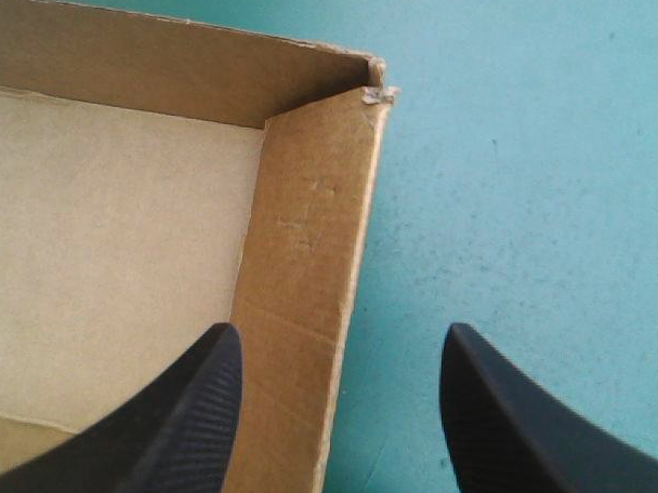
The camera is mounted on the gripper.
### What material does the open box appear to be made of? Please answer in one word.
Cardboard

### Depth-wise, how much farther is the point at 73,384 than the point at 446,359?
The point at 73,384 sits 15.8 cm further back.

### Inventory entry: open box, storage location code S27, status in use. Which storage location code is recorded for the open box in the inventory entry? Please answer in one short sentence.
The recorded storage location code is S27.

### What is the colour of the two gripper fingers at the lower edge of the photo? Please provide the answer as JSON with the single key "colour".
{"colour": "black"}

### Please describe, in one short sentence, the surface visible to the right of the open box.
The surface is blue-green with small specks and marks.

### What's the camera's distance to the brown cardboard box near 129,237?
The camera is 27.8 cm from the brown cardboard box near 129,237.

